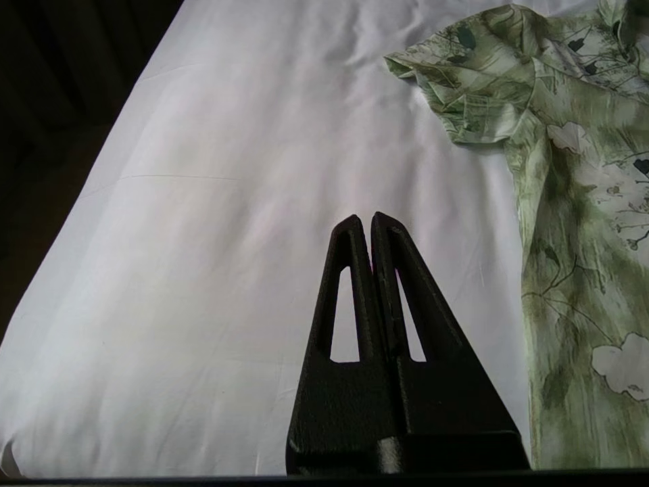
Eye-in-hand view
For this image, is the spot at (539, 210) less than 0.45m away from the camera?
yep
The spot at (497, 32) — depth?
0.484m
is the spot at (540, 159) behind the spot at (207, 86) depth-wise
nope
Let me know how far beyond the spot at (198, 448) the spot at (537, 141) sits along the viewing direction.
0.119m
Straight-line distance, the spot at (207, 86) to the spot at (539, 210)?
0.309m
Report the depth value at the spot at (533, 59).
0.464m
